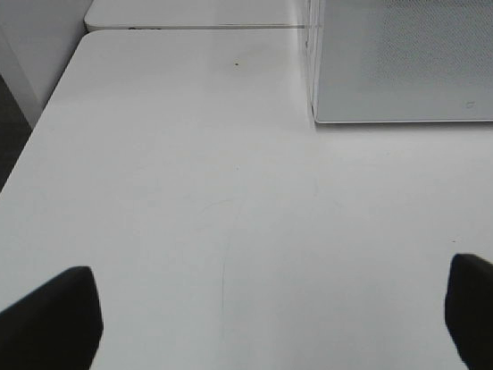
Current distance from fingertips to the microwave near (x=437, y=63)? Answer: ~425 mm
